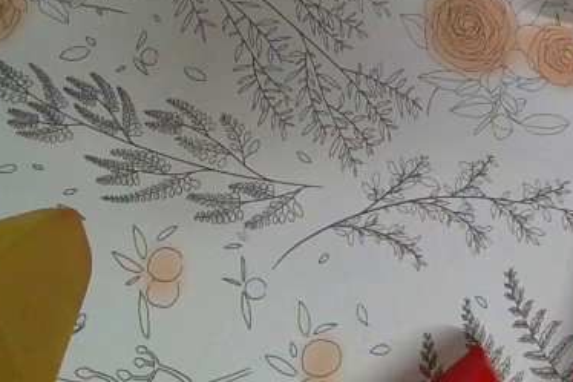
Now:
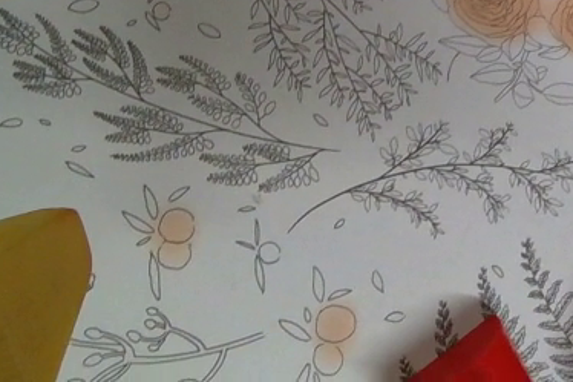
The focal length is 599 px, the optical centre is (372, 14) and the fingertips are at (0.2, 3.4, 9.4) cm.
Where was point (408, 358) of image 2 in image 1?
out of view
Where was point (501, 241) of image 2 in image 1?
[484, 272]
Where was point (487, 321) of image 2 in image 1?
[472, 352]
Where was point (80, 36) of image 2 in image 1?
[72, 83]
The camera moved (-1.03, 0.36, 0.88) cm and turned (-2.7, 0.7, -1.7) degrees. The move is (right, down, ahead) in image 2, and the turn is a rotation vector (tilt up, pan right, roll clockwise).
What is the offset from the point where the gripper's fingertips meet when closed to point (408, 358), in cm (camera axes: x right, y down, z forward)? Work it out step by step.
Same point in image 1: out of view, so can't triangulate
Estimated depth ≈ 18.9 cm
Right of the camera = (x - centre x) * depth / focal length = (408 - 372) * 18.9 / 599 = 1.1 cm
Down from the camera = (y - centre y) * depth / focal length = (358 - 14) * 18.9 / 599 = 10.9 cm
From the fingertips = (right, down, depth) - fingertips = (1.1, 10.9, 18.9) - (0.2, 3.4, 9.4) = (0.9, 7.5, 9.5) cm
Between the fingers? no
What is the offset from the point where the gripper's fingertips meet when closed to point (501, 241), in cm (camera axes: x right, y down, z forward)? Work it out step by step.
Same point in image 1: (484, 272)
Lens distortion: small
Corrected for the turn = (484, 272) rotated by (2.7, -0.7, 1.7) degrees = (467, 242)
Disparity in x = 467 - 501 = -34 px
Pixels from centre = 467 - 372 = 95 px
Depth = (focal length * move right - pixels from centre * move ahead) / disparity = (599 * (-1.03) - 95 * 0.88) / (-34) = (-616.97 - 83.6) / (-34) = -700.57 / (-34) = 20.6 cm
Right of the camera = (x - centre x) * depth / focal length = (501 - 372) * 20.6 / 599 = 4.4 cm
Down from the camera = (y - centre y) * depth / focal length = (241 - 14) * 20.6 / 599 = 7.8 cm
From the fingertips = (right, down, depth) - fingertips = (4.4, 7.8, 20.6) - (0.2, 3.4, 9.4) = (4.2, 4.4, 11.2) cm
Between the fingers? no
